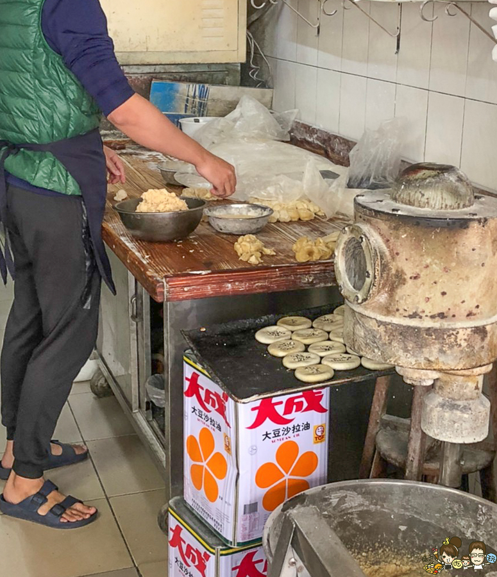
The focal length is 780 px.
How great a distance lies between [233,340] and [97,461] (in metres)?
1.20

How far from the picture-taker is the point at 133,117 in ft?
6.38

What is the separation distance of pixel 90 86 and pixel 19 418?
1024 mm

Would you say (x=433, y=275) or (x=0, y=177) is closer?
(x=433, y=275)

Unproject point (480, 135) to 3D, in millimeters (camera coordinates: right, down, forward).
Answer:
(647, -426, 2184)

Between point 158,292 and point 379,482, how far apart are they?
656 millimetres

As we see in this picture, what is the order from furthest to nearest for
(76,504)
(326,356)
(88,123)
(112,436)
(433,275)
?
(112,436) > (76,504) > (88,123) > (326,356) > (433,275)

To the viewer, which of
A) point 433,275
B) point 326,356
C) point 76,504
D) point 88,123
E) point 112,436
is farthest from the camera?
point 112,436

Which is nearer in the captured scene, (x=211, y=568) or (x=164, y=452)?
(x=211, y=568)

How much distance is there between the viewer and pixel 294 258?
2008 mm

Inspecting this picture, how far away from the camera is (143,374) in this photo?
255 centimetres

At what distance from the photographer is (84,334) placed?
7.55ft

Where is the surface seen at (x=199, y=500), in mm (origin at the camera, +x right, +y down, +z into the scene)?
(-119, 517, 1911)

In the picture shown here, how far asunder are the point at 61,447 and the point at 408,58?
1788 millimetres

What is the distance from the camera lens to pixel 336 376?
168 cm

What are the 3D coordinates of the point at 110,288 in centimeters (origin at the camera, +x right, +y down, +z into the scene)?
(-40, 0, 227)

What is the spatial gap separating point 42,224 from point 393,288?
1.13 m

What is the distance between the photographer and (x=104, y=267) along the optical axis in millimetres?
2213

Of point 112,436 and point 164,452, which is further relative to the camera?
point 112,436

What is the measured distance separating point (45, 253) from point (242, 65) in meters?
2.05

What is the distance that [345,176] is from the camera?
2588 mm

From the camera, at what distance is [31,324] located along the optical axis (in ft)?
7.97

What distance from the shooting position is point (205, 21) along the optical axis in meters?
3.51
